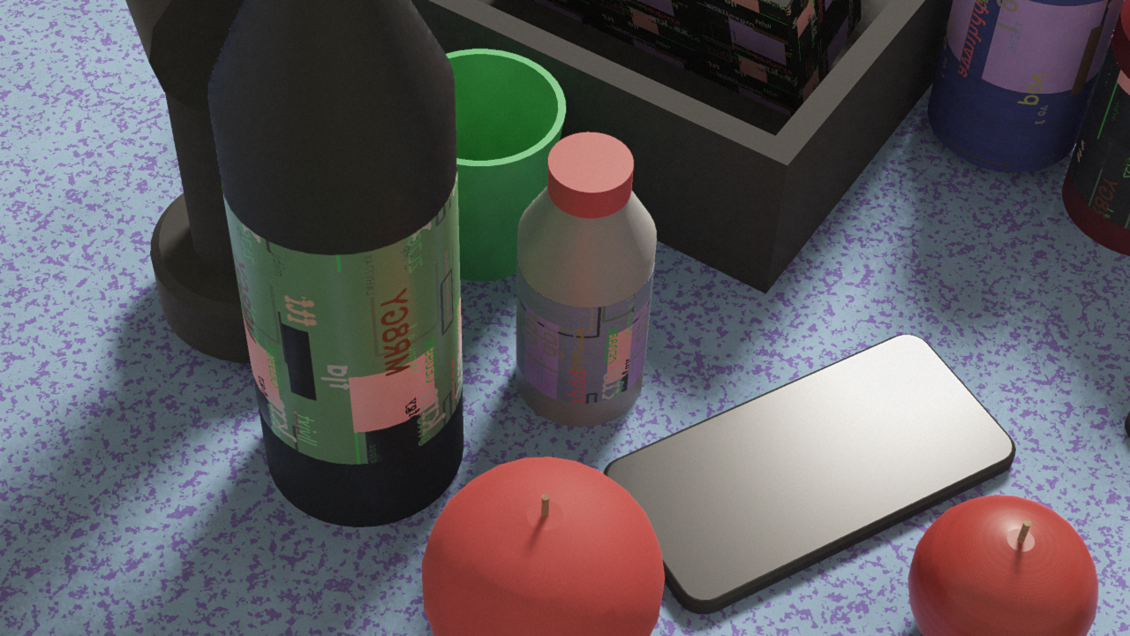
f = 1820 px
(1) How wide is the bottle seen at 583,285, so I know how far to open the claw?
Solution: Around 5.0 cm
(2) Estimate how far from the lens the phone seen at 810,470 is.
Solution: Around 69.0 cm
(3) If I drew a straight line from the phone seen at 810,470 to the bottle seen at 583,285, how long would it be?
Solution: Around 11.9 cm
